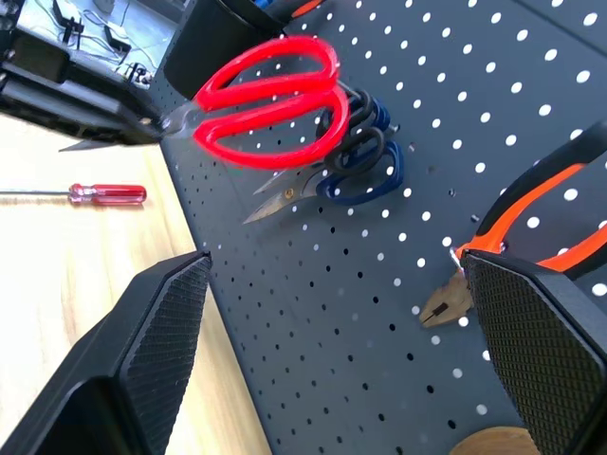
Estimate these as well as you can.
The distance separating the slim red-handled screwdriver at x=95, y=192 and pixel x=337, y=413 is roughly 0.35 meters.
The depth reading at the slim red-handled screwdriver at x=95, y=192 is 0.43 meters.
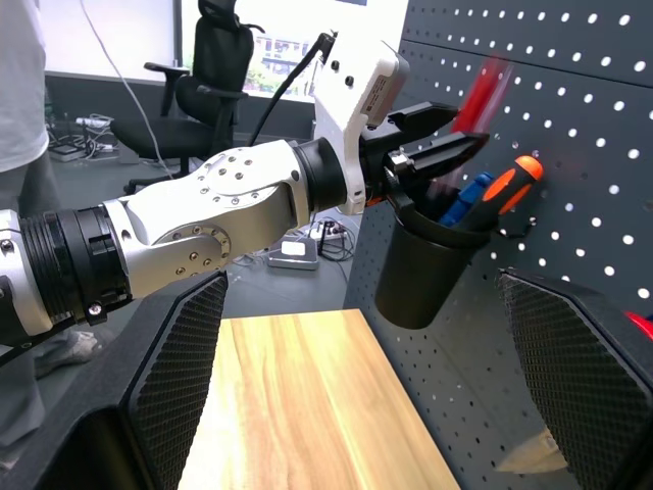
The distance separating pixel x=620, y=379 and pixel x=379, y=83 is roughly 0.18 meters.
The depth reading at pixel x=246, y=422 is 0.45 meters.
